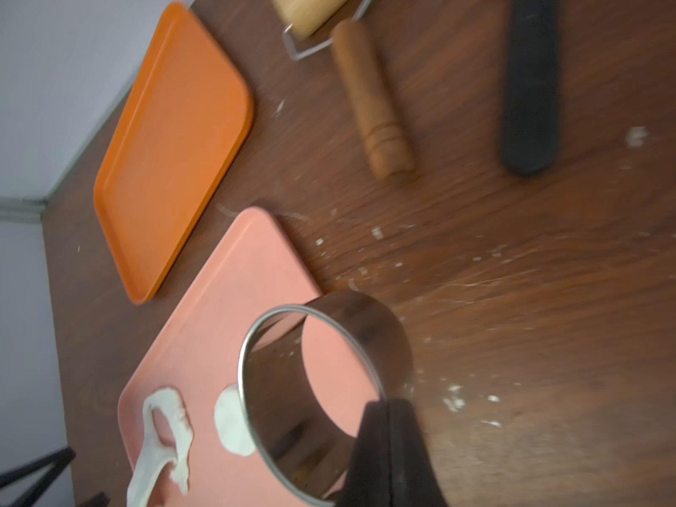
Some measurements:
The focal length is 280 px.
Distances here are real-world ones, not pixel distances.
est. distance pixel [474, 381] to pixel [220, 430]:
10.3 in
shallower of pixel [113, 141] and pixel [447, 72]:
pixel [447, 72]
measured distance pixel [243, 91] to pixel [604, 148]:
12.4 in
